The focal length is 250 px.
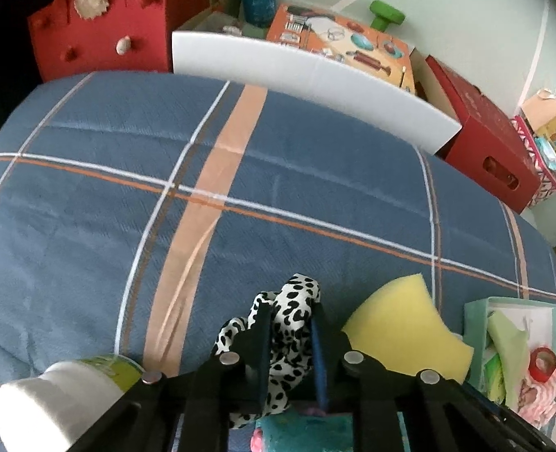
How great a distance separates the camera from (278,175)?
0.199 metres

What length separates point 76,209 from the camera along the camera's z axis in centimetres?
14.8

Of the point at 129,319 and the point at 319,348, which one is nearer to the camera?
the point at 319,348

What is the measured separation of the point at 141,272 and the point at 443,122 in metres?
0.382

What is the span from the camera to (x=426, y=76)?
36.8 cm

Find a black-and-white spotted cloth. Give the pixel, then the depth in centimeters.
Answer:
[301,288], 11.6 centimeters

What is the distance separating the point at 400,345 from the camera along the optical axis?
114 millimetres

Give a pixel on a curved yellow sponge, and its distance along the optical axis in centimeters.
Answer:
[403,333], 11.6 centimeters

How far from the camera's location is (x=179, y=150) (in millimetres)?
189

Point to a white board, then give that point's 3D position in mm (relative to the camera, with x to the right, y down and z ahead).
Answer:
[309,75], at (35, -180, 261)

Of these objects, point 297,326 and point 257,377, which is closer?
point 257,377

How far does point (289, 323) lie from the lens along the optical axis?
10.5cm

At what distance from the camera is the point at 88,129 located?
0.179m

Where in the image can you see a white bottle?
(55, 399)

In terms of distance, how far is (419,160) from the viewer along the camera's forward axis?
0.847 ft

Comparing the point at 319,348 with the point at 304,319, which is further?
the point at 304,319

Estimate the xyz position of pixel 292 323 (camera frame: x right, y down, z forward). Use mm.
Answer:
(6, 42, 104)

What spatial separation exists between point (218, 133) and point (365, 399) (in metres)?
0.211

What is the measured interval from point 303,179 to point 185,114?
0.413 ft

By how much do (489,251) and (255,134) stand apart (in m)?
0.304

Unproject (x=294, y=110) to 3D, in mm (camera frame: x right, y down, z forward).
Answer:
(16, -119, 239)
